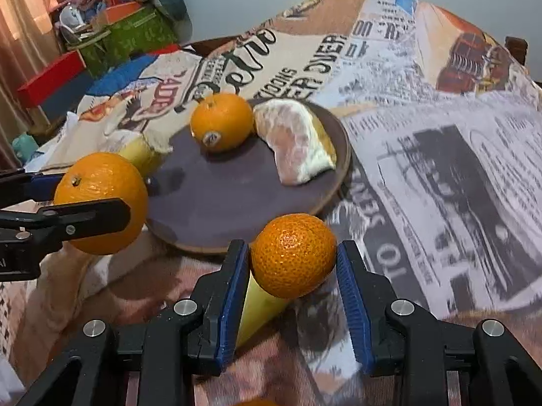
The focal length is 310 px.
(1) Making a collage where they overlap and the real depth order is kept, which of the small orange near (292,253) or the big orange near (223,120) goes behind? Answer in JSON.
Solution: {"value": "the big orange"}
(2) To tow the newspaper-print cloth near (463,199) further from the centre of the photo, which side of it should the rope be tied to, right or left? Answer in JSON.
Solution: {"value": "right"}
(3) Scrolling through this picture from its upper end, which of the small orange near (292,253) or the big orange near (223,120) do you come across first? Answer in JSON.
Solution: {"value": "the big orange"}
